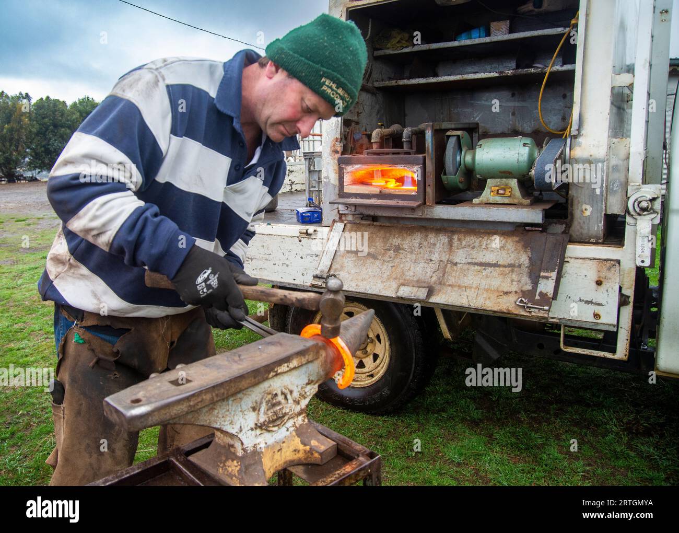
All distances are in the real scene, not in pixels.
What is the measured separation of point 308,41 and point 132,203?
2.54 ft

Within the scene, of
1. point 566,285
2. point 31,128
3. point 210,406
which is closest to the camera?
point 210,406

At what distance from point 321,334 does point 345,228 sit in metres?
1.82

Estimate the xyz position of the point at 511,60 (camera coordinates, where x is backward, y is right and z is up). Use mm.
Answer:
(-4352, 1433, 1716)

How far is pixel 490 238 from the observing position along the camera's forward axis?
298 cm

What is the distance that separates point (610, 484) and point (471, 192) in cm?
207

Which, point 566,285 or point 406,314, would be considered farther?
point 406,314

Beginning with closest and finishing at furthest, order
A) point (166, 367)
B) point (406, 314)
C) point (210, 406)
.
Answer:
1. point (210, 406)
2. point (166, 367)
3. point (406, 314)

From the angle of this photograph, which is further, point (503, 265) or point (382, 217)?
point (382, 217)

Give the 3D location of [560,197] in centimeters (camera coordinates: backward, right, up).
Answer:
(-383, 162, 51)

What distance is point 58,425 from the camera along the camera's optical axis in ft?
6.64

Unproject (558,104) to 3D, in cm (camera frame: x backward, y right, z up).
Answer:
(-420, 177, 130)

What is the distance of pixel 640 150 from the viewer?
8.42 feet

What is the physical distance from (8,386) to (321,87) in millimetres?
4032

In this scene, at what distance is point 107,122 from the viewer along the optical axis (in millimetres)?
1550

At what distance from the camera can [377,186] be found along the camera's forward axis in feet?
10.6

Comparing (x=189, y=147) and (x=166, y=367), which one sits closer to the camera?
(x=189, y=147)

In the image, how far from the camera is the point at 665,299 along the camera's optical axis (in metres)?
2.73

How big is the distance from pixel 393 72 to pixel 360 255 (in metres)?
1.90

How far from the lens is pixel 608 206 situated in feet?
8.87

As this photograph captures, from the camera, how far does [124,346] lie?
196 centimetres

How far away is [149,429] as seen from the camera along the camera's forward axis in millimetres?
3600

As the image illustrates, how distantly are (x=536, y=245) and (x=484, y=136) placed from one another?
75.3 inches
